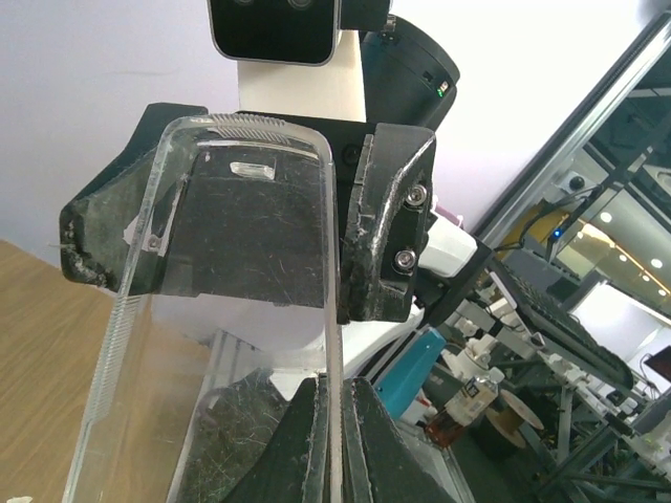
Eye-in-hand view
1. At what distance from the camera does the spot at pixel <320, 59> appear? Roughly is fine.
~14cm
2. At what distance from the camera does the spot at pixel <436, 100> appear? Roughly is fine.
~22cm
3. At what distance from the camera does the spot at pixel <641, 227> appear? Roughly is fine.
~321cm
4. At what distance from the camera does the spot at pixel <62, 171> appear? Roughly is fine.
~62cm
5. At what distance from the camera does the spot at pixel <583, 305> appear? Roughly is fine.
~288cm
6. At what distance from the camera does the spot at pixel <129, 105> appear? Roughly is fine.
~60cm
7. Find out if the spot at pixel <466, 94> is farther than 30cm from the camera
yes
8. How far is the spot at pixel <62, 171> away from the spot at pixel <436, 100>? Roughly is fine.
~61cm
